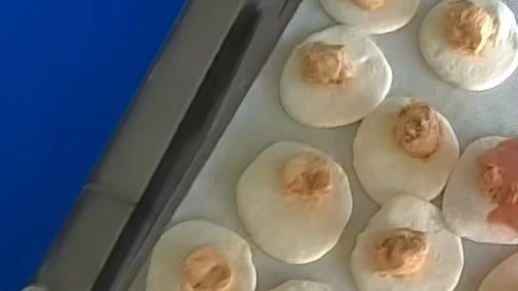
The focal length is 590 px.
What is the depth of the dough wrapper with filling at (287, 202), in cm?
48.3
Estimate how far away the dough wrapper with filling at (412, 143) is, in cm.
48.9
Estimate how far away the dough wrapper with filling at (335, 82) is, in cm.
50.5
